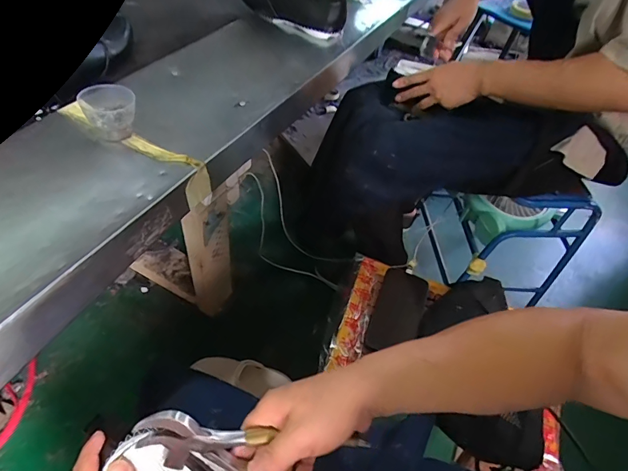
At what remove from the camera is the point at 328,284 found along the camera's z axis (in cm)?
119.1

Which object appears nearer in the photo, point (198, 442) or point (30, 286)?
point (198, 442)

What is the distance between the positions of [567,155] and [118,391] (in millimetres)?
1092

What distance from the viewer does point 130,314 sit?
1.081 meters

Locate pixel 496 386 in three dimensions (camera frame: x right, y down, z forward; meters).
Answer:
(0.165, 0.136, 0.362)

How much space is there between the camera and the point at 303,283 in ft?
3.801

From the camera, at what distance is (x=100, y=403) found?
36.97 inches

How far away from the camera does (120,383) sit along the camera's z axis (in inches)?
38.20

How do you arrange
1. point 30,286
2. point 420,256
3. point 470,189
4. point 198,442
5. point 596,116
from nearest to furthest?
point 198,442 < point 30,286 < point 596,116 < point 470,189 < point 420,256

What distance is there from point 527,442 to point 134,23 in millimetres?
933

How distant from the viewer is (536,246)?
1188mm

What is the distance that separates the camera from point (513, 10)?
108.7 cm

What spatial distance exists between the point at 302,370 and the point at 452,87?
29.67 inches

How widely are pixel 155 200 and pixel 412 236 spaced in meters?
0.987

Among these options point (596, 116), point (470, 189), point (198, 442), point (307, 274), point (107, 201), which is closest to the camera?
point (198, 442)

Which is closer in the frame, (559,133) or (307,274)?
(559,133)

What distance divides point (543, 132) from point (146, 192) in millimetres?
673

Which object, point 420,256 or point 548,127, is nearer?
point 548,127

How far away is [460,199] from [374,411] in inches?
32.69

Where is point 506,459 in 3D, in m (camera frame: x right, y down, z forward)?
(0.236, 0.275, 0.492)

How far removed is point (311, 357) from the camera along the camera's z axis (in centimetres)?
104.7

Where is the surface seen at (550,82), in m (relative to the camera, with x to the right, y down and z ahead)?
(0.358, -0.233, 0.607)

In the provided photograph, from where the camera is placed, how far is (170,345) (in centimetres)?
103.3
